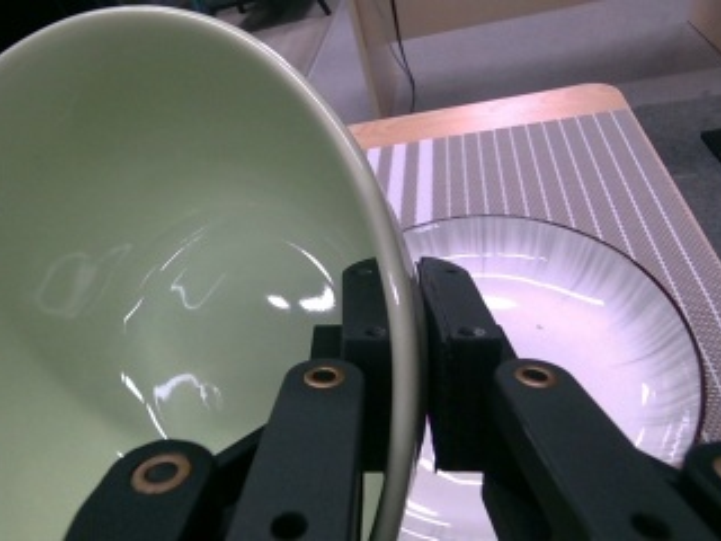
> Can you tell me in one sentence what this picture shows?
A black robotic gripper pinches the rim of a pale green bowl, with a clear glass dish beside it on a striped mat.
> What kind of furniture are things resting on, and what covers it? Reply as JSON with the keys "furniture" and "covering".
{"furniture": "wooden table", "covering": "striped mat"}
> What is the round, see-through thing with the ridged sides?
A clear glass dish
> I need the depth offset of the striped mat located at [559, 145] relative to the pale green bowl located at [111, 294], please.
0.192 m.
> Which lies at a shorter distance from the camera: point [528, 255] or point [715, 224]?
Point [528, 255].
